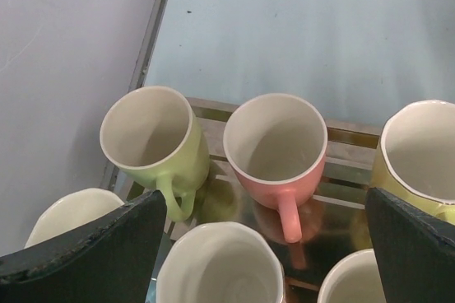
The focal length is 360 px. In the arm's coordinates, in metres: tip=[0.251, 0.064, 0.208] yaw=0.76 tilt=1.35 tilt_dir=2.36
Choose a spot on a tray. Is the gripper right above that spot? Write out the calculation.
Tray: at (333, 218)
Where the gripper would land: (294, 273)
Error right in the picture: about 0.040 m
Error up in the picture: about 0.052 m
Picture right, in the arm's axes = (cos(yaw), sin(yaw)) = (cos(0.76), sin(0.76)) = (0.725, 0.689)
Picture up, in the arm's axes = (-sin(yaw), cos(yaw)) = (-0.689, 0.725)
Move = error right * picture right + error up * picture up = 0.040 * (0.725, 0.689) + 0.052 * (-0.689, 0.725) = (-0.007, 0.065) m
New position = tip + move = (0.251, 0.064) + (-0.007, 0.065) = (0.244, 0.129) m
Length of the move = sqrt((-0.007)^2 + 0.065^2) = 0.065 m
Lined up (within 0.02 m)? 0.065 >= 0.02, so no
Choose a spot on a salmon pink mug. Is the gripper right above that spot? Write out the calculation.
Salmon pink mug: at (276, 132)
Where the gripper would land: (294, 273)
Error right in the picture: about -0.009 m
Error up in the picture: about 0.116 m
Picture right, in the arm's axes = (cos(yaw), sin(yaw)) = (cos(0.76), sin(0.76)) = (0.725, 0.689)
Picture up, in the arm's axes = (-sin(yaw), cos(yaw)) = (-0.689, 0.725)
Move = error right * picture right + error up * picture up = -0.009 * (0.725, 0.689) + 0.116 * (-0.689, 0.725) = (-0.086, 0.078) m
New position = tip + move = (0.251, 0.064) + (-0.086, 0.078) = (0.165, 0.142) m
Length of the move = sqrt((-0.086)^2 + 0.078^2) = 0.116 m
Lined up (within 0.02 m)? 0.116 >= 0.02, so no
